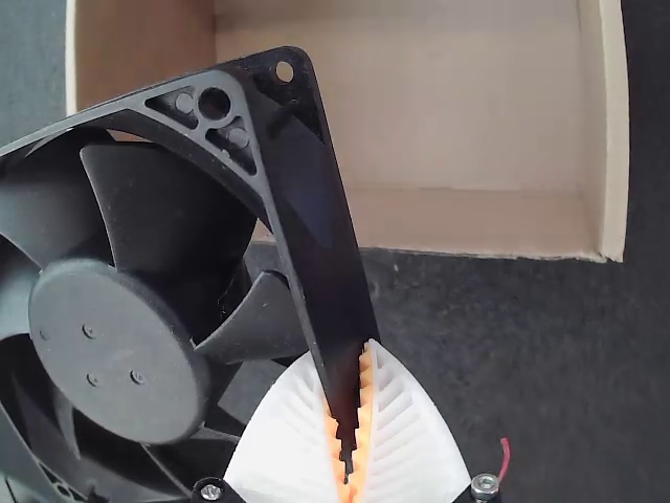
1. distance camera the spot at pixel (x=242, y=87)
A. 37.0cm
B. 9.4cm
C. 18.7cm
B. 9.4cm
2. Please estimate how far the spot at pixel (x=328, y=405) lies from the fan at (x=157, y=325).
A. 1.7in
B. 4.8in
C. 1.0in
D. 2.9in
A. 1.7in
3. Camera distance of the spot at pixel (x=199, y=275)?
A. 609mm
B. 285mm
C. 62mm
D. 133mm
D. 133mm
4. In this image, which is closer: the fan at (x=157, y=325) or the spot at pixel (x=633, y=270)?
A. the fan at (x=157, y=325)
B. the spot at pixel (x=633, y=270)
A. the fan at (x=157, y=325)
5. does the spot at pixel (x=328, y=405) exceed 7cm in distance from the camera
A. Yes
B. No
A. Yes
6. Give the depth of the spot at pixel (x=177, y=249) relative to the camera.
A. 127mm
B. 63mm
A. 127mm
